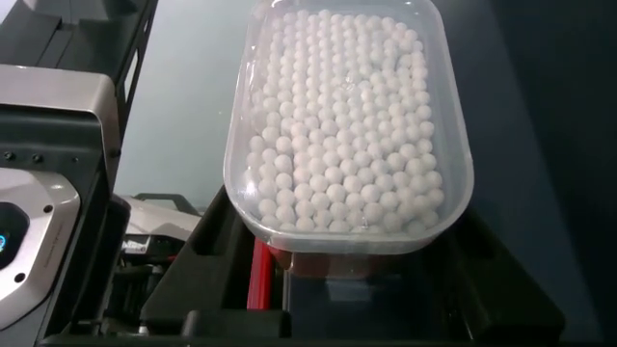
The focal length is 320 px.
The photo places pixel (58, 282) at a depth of 27.9 centimeters.
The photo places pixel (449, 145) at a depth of 8.8 centimeters.
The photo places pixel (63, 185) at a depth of 30.6 centimeters.
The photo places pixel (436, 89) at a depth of 9.5 centimeters.
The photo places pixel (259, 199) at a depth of 8.2 centimeters.
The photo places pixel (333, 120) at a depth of 8.9 centimeters.
